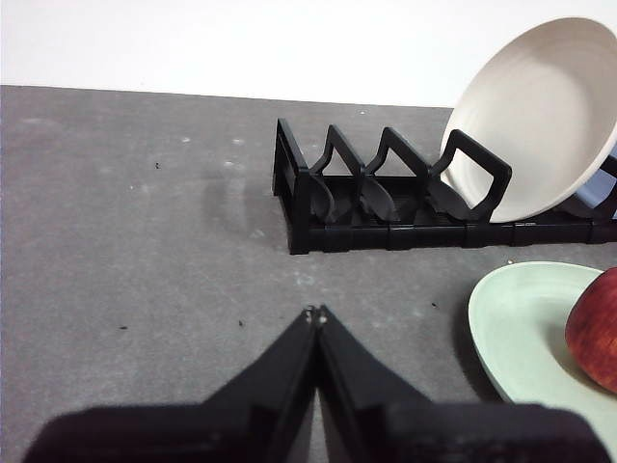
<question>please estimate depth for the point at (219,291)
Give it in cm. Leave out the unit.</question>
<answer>32.2</answer>
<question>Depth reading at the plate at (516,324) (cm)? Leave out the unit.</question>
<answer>32.2</answer>
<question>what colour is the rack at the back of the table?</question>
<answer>the rack is black.</answer>
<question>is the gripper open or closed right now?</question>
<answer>the gripper looks closed, with its tips together.</answer>
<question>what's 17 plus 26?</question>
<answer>it's 43</answer>
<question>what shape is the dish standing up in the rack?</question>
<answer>round, like a disc</answer>
